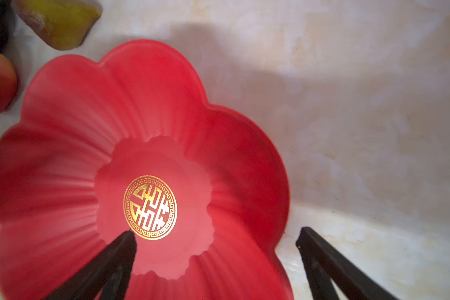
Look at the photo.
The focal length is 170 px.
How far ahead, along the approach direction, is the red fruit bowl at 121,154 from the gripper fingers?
9.0 centimeters
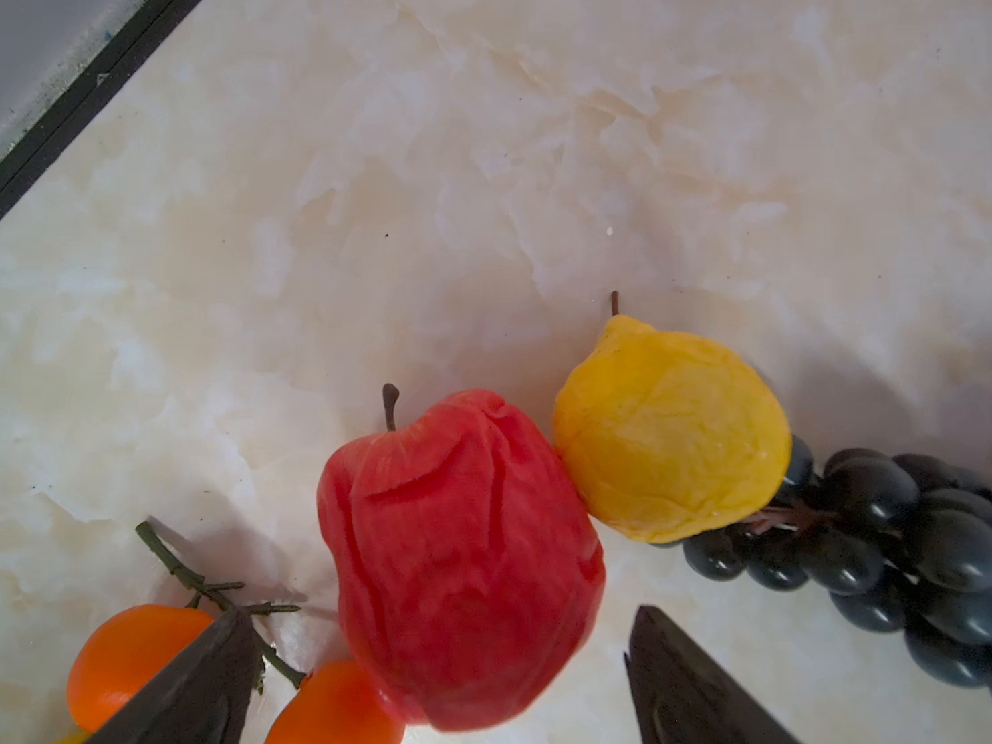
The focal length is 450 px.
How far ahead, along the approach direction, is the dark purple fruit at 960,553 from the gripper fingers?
1.5 centimeters
